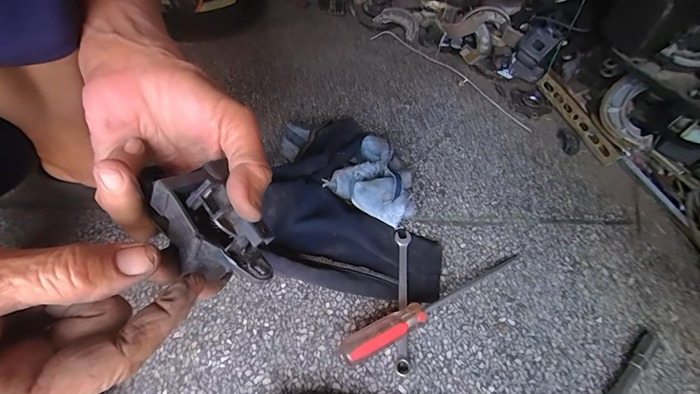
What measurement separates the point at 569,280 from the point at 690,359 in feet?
0.43

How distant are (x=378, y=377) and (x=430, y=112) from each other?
0.39 meters

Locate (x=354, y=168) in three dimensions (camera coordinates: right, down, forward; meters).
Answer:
(0.006, -0.037, 0.402)

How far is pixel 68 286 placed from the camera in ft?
0.37

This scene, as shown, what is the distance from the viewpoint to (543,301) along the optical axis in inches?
13.93

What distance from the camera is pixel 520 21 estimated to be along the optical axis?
25.62 inches

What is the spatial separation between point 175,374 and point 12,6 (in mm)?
305

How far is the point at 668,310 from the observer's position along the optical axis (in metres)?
0.35

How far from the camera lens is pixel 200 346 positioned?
0.31 meters

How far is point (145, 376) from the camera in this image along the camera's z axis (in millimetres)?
297

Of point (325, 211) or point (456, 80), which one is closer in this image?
point (325, 211)

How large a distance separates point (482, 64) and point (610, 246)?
370 millimetres

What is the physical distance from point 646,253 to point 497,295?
22.2cm

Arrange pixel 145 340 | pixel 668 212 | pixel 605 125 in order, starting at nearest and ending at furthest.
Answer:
pixel 145 340, pixel 668 212, pixel 605 125

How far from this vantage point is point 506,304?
1.147 feet

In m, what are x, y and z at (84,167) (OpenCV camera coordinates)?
(-0.273, -0.030, 0.316)

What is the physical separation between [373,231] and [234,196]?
252mm

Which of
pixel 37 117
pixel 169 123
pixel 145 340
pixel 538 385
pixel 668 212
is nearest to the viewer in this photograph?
pixel 145 340

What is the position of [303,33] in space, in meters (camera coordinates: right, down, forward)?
(-0.093, -0.330, 0.621)

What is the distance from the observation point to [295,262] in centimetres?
34.6

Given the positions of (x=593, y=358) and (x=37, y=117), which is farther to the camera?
(x=593, y=358)

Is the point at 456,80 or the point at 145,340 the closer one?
the point at 145,340

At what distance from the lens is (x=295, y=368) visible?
307mm
